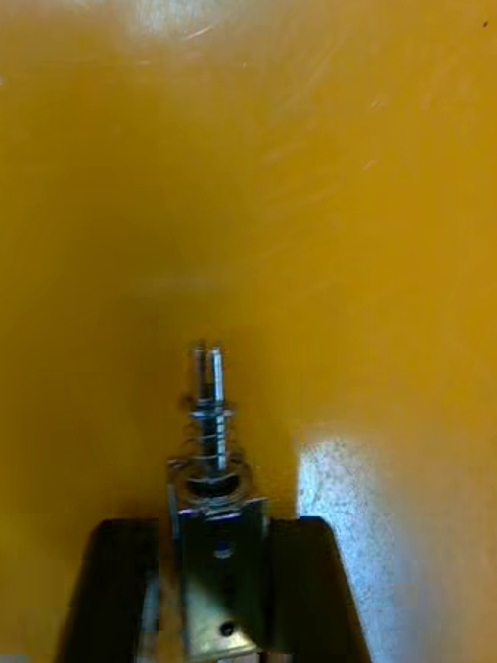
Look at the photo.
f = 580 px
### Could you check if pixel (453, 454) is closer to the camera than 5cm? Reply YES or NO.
NO.

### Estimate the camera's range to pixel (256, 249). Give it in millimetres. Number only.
91

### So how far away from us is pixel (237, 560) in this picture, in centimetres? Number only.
10

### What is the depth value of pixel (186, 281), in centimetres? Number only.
9

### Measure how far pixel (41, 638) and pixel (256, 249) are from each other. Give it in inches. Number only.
3

